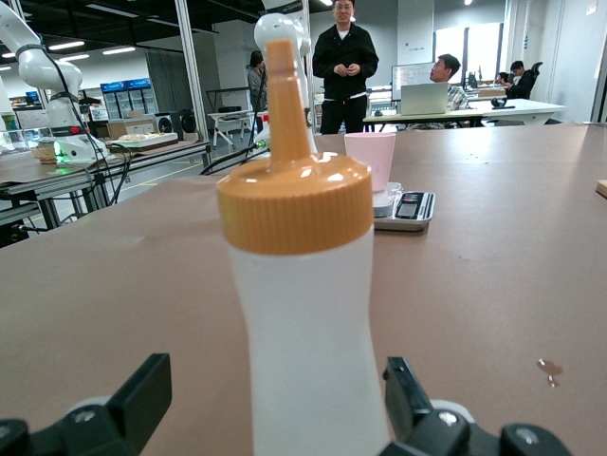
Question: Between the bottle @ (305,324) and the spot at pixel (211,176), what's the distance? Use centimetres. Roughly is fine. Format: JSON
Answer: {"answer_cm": 90}

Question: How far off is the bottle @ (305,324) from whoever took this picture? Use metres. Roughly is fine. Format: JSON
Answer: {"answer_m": 0.12}

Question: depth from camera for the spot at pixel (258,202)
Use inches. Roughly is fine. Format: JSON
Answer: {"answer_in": 4}

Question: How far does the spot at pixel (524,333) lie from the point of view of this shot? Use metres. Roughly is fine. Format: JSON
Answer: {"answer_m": 0.28}

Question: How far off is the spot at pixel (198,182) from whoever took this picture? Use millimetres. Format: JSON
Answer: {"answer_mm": 902}

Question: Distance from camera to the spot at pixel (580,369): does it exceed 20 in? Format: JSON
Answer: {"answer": false}

